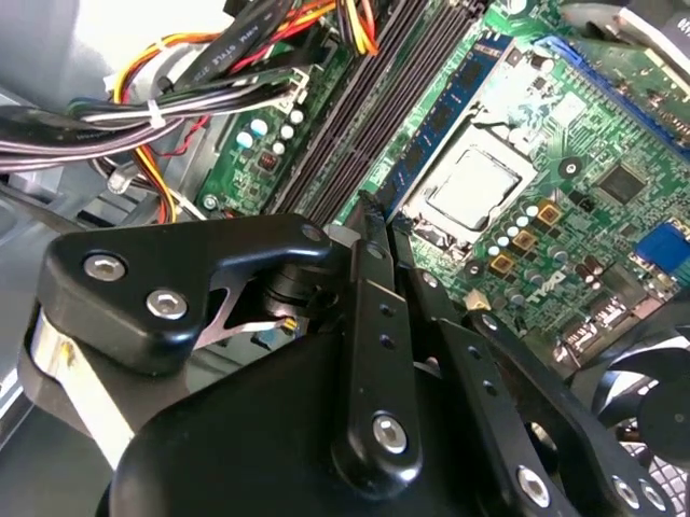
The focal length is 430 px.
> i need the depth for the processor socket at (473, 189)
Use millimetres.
218
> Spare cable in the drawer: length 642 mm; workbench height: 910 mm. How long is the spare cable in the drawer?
642 mm, according to the note.
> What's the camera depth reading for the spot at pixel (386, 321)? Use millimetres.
89
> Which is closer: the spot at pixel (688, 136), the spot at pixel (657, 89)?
spot at pixel (657, 89)
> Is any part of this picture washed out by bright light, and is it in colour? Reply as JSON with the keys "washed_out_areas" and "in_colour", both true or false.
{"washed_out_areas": true, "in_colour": true}
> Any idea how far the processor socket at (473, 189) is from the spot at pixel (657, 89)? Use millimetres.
86
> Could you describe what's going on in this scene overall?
A black mechanical hand with several jointed fingers is reaching into an open computer case. Beyond it is a green circuit board with memory slots and a shiny square processor, with bundles of colourful cables at the upper left and part of a fan at the lower right.
